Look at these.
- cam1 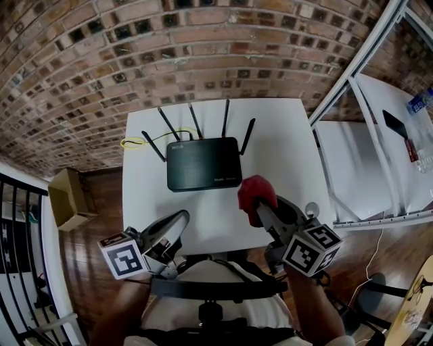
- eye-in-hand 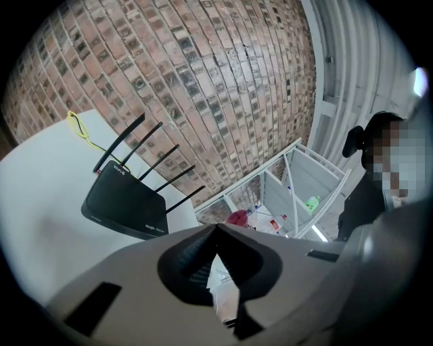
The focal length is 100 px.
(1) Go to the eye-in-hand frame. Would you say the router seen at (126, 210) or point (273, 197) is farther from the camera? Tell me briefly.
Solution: Point (273, 197).
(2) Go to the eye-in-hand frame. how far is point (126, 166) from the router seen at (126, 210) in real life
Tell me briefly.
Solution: Roughly 20.7 cm in a straight line.
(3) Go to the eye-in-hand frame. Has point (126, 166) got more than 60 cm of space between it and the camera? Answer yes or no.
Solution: no
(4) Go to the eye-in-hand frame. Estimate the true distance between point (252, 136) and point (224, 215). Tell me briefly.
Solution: About 106.3 cm apart.
